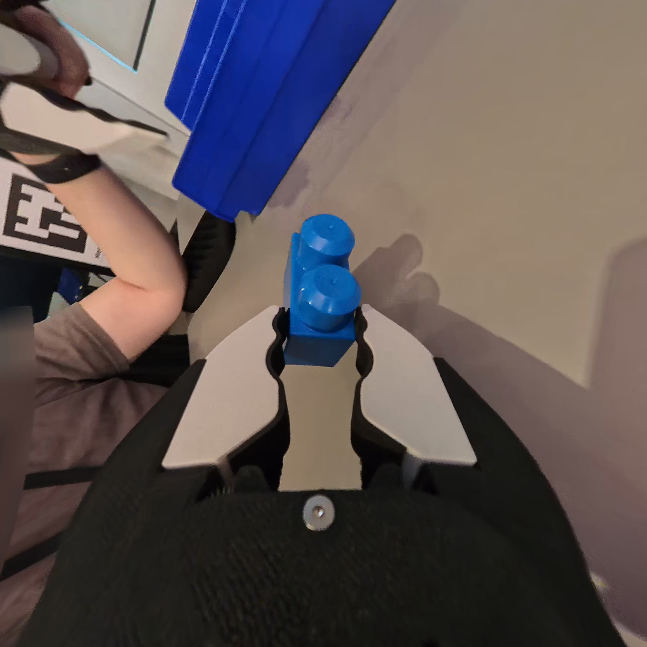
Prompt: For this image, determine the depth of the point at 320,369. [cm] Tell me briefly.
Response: Close to 22.8 cm.

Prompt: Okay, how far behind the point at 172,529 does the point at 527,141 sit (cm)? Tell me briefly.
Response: Estimated 9.7 cm.

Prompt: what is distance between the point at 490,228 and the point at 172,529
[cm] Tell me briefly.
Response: approx 18.2 cm

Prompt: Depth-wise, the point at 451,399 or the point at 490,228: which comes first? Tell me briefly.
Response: That would be the point at 451,399.

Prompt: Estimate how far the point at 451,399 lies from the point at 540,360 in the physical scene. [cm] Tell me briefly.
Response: Around 8.1 cm, point to point.

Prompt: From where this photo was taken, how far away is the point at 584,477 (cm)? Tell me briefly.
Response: It's roughly 11.1 cm from the lens.

